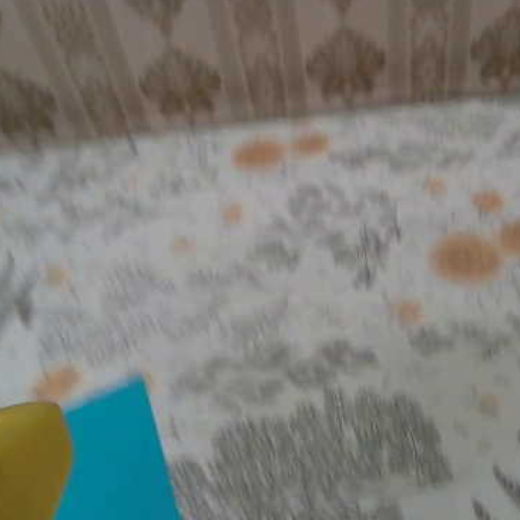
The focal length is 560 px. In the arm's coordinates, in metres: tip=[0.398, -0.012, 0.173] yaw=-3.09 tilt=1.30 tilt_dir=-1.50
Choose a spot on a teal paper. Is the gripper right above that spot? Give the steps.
Teal paper: pixel (116, 510)
Spot straight below the gripper: below the image
Error right in the image ≈ -0.112 m
Error up in the image ≈ 0.052 m
Image right, in the arm's axes = (cos(yaw), sin(yaw)) = (cos(-3.09), sin(-3.09)) = (-0.999, -0.052)
Image up, in the arm's axes = (-sin(yaw), cos(yaw)) = (0.052, -0.999)
Move = error right · image right + error up · image up = -0.112 · (-0.999, -0.052) + 0.052 · (0.052, -0.999) = (0.115, -0.046) m
New position = tip + move = (0.398, -0.012) + (0.115, -0.046) = (0.513, -0.058) m
Distance to move = √(0.115² + (-0.046)²) = 0.124 m
Lined up (within 0.02 m)? 0.124 ≥ 0.02, so no
